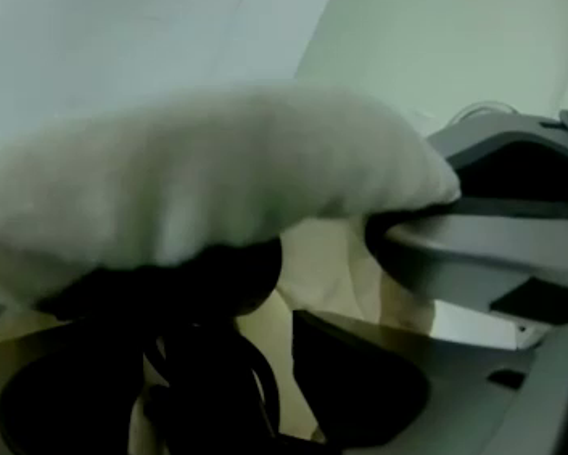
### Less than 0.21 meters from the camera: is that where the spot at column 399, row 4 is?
no

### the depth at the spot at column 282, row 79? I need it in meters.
roughly 0.274 meters

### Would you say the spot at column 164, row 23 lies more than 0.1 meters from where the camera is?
yes

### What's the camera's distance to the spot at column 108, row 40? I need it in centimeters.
roughly 16.6 centimeters

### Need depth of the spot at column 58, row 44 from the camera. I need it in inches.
roughly 5.5 inches

